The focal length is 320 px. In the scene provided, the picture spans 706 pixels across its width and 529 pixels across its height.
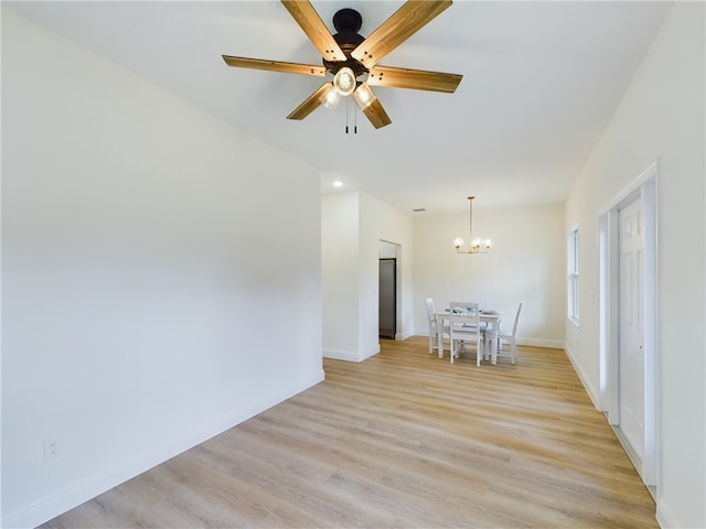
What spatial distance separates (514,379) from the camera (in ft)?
14.0

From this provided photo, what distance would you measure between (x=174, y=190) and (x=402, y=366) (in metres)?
3.83

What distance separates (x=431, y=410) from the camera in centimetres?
330

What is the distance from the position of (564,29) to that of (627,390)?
276 cm

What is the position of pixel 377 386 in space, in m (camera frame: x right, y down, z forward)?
(0.31, 1.52, 4.01)

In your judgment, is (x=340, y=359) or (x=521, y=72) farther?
(x=340, y=359)

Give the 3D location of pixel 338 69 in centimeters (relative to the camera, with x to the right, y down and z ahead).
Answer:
(-8, -108, 179)

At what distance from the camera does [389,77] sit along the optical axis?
71.9 inches

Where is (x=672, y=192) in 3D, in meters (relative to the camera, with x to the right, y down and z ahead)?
(1.62, -0.37, 1.63)

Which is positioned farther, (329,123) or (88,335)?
(329,123)

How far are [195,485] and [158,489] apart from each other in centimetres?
22

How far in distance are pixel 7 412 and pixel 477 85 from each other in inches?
136

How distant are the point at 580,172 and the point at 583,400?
2.83 meters

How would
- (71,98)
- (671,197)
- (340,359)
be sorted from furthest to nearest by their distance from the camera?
1. (340,359)
2. (71,98)
3. (671,197)

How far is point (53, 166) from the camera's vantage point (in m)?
1.87

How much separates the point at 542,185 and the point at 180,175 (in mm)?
4852

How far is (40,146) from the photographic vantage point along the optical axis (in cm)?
182

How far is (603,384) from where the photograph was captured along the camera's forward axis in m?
3.11

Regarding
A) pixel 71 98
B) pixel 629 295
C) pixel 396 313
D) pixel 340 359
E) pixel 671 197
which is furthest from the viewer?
pixel 396 313

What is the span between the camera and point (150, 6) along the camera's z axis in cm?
168

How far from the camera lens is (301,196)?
12.9 feet

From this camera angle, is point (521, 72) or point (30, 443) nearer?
point (30, 443)

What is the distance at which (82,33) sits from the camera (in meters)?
1.88
